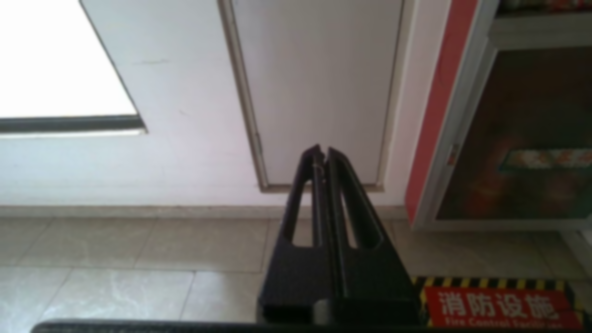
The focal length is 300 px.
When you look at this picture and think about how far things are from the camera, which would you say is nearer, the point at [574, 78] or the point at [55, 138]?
The point at [574, 78]
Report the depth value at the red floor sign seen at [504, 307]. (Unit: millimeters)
1131mm
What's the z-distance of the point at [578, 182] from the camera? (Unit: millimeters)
1019mm
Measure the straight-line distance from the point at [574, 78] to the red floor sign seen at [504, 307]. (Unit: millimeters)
846mm
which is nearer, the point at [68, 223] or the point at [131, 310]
The point at [131, 310]
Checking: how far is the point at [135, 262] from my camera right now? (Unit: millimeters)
1400mm
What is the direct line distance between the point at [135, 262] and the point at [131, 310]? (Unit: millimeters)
227mm
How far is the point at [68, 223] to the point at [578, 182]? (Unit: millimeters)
2259mm
